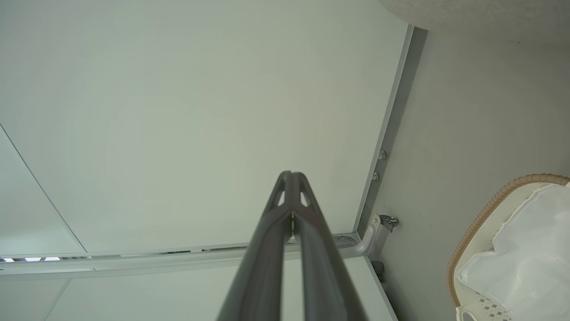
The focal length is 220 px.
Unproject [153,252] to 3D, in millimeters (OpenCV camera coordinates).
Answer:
(-506, 358, 827)

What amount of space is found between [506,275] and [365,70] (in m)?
0.53

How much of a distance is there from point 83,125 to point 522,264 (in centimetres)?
94.5

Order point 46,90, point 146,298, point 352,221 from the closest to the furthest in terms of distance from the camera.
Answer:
point 46,90, point 146,298, point 352,221

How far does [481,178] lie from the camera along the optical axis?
1.532ft

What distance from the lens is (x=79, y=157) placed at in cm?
58.9

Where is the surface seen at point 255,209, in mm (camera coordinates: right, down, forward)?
(-108, 182, 798)

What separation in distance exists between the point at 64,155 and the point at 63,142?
0.136ft

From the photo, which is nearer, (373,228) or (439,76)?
(439,76)

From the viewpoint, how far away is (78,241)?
2.424 ft

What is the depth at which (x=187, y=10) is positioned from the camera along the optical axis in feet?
1.57

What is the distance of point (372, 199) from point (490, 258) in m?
0.57

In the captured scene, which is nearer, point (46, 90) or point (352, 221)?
point (46, 90)

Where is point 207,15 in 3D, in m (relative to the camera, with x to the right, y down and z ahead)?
(-0.175, -0.324, 0.485)

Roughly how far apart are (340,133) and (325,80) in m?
0.18

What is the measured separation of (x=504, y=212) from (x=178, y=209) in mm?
811

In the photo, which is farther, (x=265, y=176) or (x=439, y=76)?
(x=265, y=176)

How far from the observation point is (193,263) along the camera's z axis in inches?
31.14

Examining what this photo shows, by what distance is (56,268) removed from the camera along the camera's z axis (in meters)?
0.72

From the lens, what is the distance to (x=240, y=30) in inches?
20.10

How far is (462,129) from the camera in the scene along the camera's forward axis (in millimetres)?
510

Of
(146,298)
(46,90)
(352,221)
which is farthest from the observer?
(352,221)

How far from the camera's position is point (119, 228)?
74.2 cm
